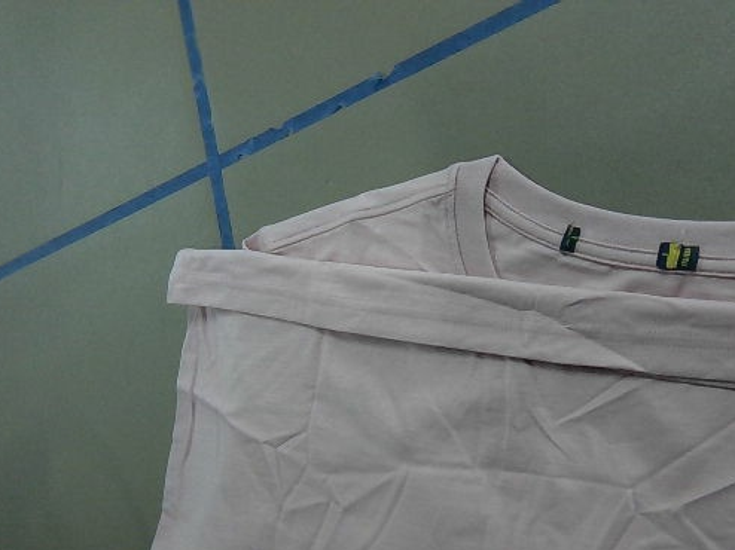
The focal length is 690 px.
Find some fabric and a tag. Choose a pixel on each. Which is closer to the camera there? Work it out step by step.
Fabric: at (493, 468), depth ≈ 34.3 cm
Tag: at (674, 256), depth ≈ 31.0 cm
Depths: 31.0 < 34.3
Closer to the camera: tag
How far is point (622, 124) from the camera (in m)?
0.323
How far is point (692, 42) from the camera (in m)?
0.311
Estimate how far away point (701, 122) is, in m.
0.308
